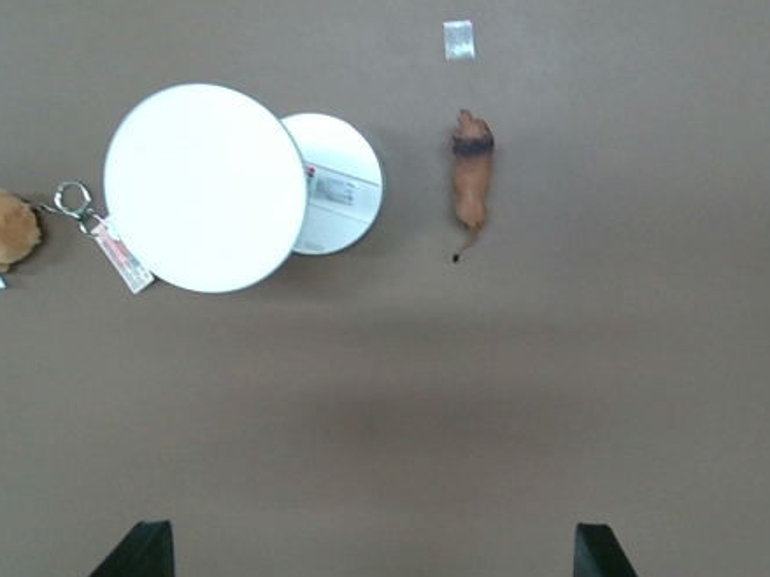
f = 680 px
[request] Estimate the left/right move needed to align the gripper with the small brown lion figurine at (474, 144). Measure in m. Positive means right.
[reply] 0.052
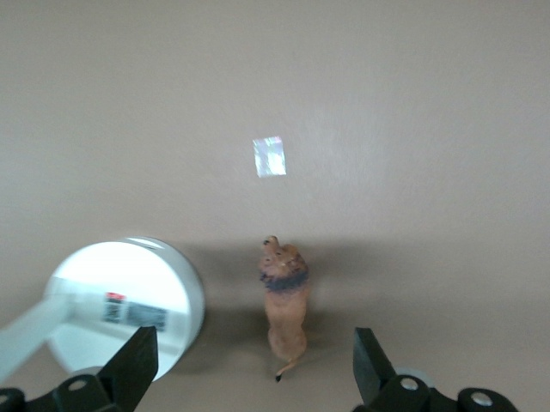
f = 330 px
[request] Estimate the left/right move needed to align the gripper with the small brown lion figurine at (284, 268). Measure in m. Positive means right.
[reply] 0.014
